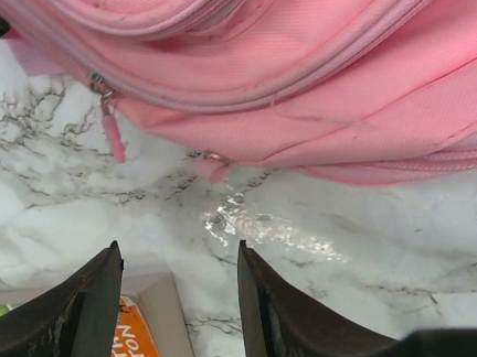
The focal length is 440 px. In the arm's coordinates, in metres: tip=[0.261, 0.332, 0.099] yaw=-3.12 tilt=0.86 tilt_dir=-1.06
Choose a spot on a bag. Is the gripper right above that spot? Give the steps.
Bag: pixel (304, 35)
Going straight down, the gripper lands at: (262, 221)
Error right in the image ≈ 0.040 m
Error up in the image ≈ 0.071 m
Image right, in the arm's axes = (cos(yaw), sin(yaw)) = (cos(-3.12), sin(-3.12)) = (-1.000, -0.022)
Image up, in the arm's axes = (-sin(yaw), cos(yaw)) = (0.022, -1.000)
Move = error right × image right + error up × image up = 0.040 × (-1.000, -0.022) + 0.071 × (0.022, -1.000) = (-0.038, -0.072) m
Goal = tip + move = (0.261, 0.332) + (-0.038, -0.072) = (0.223, 0.260) m
Distance to move = √((-0.038)² + (-0.072)²) = 0.081 m
Lined up (within 0.02 m)? 0.081 ≥ 0.02, so no
